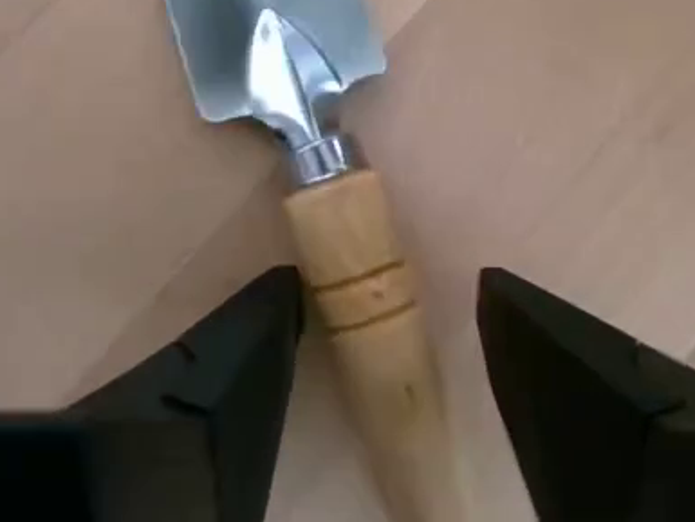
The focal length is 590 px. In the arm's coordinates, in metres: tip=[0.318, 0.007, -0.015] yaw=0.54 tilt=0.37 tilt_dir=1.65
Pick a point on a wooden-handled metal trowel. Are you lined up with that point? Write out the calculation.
Wooden-handled metal trowel: pixel (277, 37)
Where the gripper would land: (393, 297)
Offset right in the picture ~ -0.022 m
Offset up in the picture ~ 0.045 m
Picture right, in the arm's axes = (cos(yaw), sin(yaw)) = (cos(0.54), sin(0.54)) = (0.858, 0.514)
Picture up, in the arm's axes = (-sin(yaw), cos(yaw)) = (-0.514, 0.858)
Move = offset right * picture right + offset up * picture up = -0.022 * (0.858, 0.514) + 0.045 * (-0.514, 0.858) = (-0.042, 0.027) m
New position = tip + move = (0.318, 0.007) + (-0.042, 0.027) = (0.276, 0.034) m
Length of the move = sqrt((-0.042)**2 + 0.027**2) = 0.050 m
Lined up (within 0.02 m)? 0.050 >= 0.02, so no
